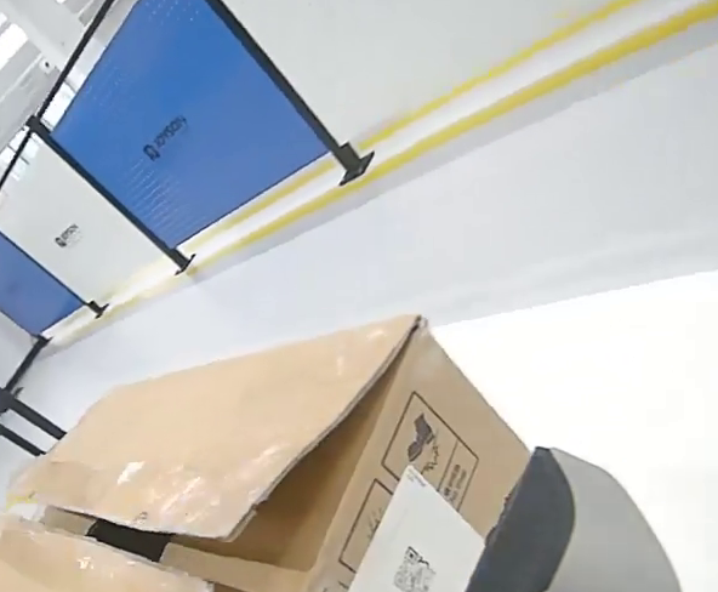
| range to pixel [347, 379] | 8.6 inches |
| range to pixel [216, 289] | 118.0 inches |
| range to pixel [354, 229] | 93.3 inches |
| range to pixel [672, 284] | 15.3 inches |
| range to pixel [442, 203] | 81.8 inches |
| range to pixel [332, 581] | 7.1 inches |
